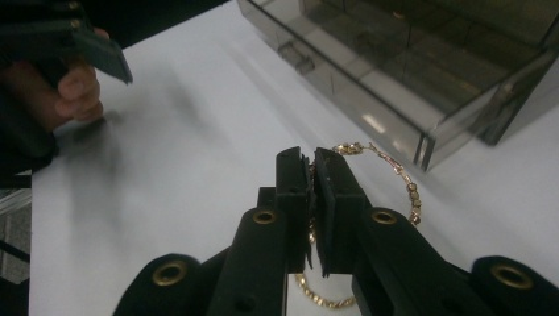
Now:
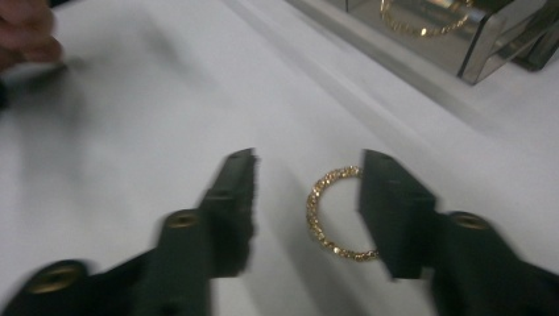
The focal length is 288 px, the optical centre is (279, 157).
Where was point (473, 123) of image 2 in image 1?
[437, 190]
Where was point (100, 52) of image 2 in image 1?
[133, 105]
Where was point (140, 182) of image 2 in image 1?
[166, 228]
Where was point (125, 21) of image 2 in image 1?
[153, 76]
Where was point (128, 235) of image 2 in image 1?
hidden
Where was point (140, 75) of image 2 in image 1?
[166, 130]
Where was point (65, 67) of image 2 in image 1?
[103, 120]
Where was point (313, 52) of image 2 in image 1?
[310, 115]
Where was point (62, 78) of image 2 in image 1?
[102, 129]
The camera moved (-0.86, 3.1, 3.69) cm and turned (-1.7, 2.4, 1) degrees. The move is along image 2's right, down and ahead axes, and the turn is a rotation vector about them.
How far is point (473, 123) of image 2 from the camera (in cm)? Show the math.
In image 1: (437, 190)
Lens distortion: small
Corrected for the turn = (437, 190) rotated by (1.7, -2.4, -1) degrees = (422, 178)
Disparity in y = 178 − 123 = 55 px
Pixels from centre = 178 − 157 = 21 px
Depth = (focal length × move down − pixels from centre × move ahead) / disparity = (288 × 3.1 − 21 × 3.69) / 55 = (892.8 − 77.49) / 55 = 815.31 / 55 = 14.8 cm
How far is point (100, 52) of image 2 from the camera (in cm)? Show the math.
In image 1: (133, 105)
Lens distortion: small
Corrected for the turn = (133, 105) rotated by (1.7, -2.4, -1) degrees = (116, 98)
Disparity in y = 98 − 52 = 46 px
Pixels from centre = 98 − 157 = -59 px
Depth = (focal length × move down − pixels from centre × move ahead) / disparity = (288 × 3.1 − (-59) × 3.69) / 46 = (892.8 − (-217.71)) / 46 = 1110.51 / 46 = 24.1 cm
